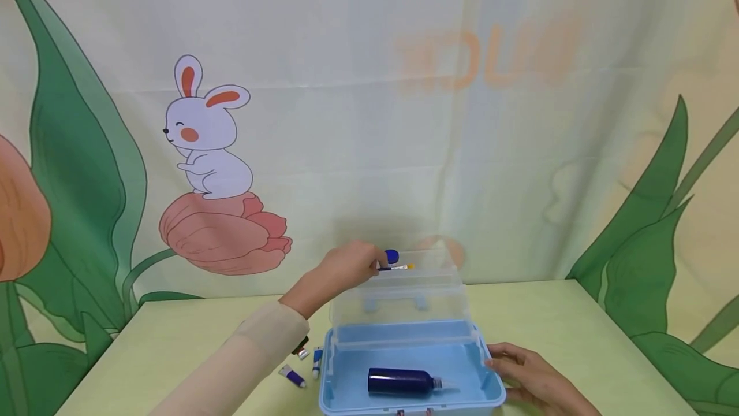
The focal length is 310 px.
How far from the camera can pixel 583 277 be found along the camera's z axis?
720mm

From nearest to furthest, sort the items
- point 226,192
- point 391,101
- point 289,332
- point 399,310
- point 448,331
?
point 289,332, point 391,101, point 226,192, point 448,331, point 399,310

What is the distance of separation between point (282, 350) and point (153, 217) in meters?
0.388

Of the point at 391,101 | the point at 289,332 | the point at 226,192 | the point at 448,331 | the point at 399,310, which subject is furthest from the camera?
the point at 399,310

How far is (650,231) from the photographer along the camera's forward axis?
20.34 inches

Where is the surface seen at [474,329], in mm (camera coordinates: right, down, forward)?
(167, 234, 529)

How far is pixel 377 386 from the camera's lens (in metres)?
0.499

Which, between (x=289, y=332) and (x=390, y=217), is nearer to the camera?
(x=289, y=332)

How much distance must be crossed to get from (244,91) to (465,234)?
1.654 feet

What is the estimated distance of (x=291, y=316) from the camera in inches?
14.23

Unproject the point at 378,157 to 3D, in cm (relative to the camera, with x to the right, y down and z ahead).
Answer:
(0.2, -9.3, 52.8)

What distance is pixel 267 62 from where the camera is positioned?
43.1 centimetres

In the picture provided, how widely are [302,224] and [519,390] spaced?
47.5 centimetres

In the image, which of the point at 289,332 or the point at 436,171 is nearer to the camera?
the point at 289,332

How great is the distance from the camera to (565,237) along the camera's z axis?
669mm

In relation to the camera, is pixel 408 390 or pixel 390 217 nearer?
pixel 408 390

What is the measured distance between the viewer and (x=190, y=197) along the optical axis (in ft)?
1.750

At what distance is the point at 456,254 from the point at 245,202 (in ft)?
1.481

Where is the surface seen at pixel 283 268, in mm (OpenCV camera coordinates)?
(-199, 147, 659)

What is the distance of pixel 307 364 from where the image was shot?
55.1 centimetres

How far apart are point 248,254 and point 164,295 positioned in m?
0.250

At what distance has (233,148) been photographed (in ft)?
1.616

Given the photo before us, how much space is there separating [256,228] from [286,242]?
2.58 inches
